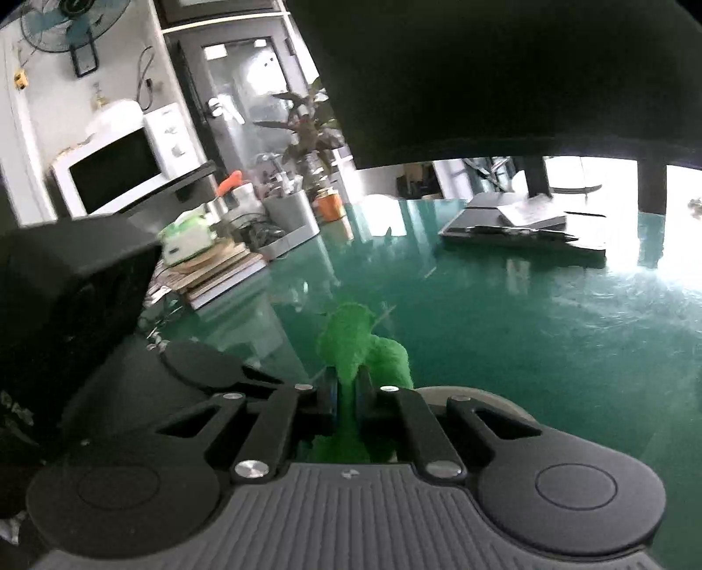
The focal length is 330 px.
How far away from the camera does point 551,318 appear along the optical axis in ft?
0.759

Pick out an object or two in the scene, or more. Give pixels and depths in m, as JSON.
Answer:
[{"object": "green cloth", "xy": [355, 346], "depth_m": 0.147}]

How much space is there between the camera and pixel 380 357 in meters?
0.146

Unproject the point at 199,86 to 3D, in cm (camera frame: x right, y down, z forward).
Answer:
(-51.6, -73.8, 87.2)

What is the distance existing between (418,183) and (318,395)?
6.177 ft

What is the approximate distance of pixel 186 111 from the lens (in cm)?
88.8

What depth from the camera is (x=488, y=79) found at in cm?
27.2

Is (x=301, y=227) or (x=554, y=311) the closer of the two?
(x=554, y=311)

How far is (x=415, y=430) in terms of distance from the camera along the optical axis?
75 millimetres

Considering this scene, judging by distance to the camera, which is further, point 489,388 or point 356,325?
point 489,388

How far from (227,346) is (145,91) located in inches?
45.10

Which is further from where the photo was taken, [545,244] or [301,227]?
[301,227]

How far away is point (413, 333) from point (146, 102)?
1.261m

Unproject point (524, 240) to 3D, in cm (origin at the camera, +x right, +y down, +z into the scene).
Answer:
(19.9, -6.7, 32.8)

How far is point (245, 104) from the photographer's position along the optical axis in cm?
103.0

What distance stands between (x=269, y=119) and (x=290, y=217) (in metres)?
0.783

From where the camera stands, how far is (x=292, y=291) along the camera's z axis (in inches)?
17.01

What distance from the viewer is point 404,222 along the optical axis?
52.0 centimetres
